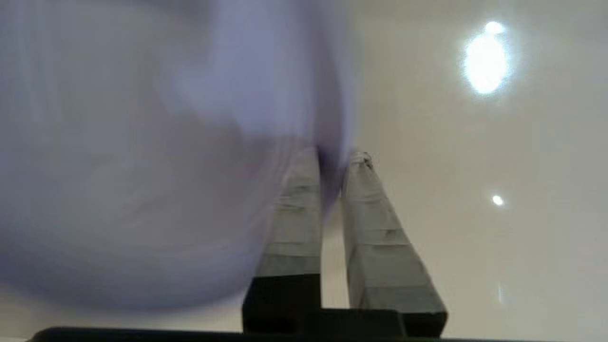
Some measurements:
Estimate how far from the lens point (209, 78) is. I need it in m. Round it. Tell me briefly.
Measured from the camera, point (209, 78) is 0.17 metres away.

